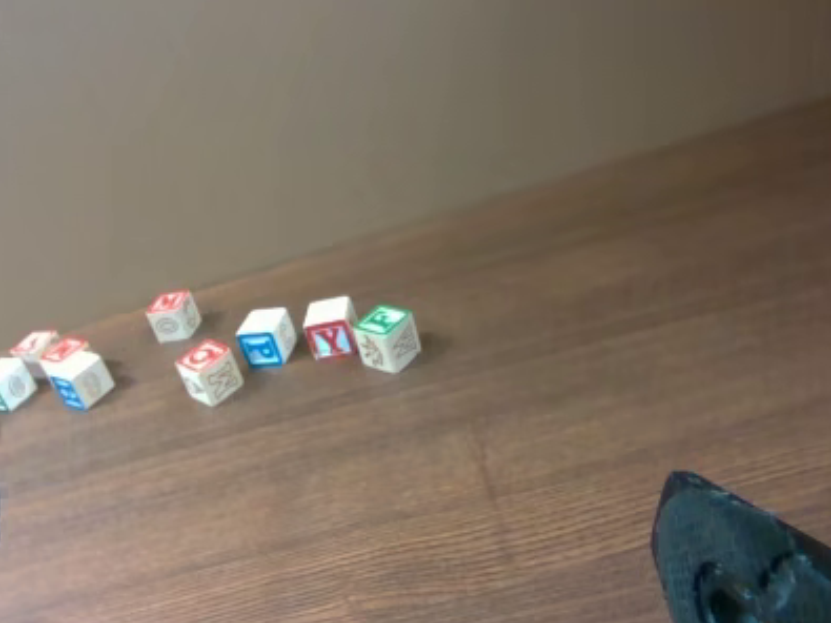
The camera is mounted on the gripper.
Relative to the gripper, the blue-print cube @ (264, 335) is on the left.
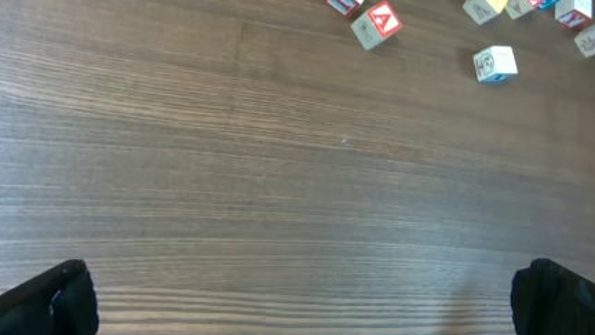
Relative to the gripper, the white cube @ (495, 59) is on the right.
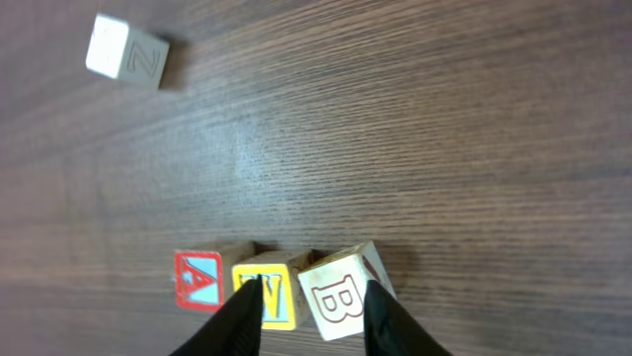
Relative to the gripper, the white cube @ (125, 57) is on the left.
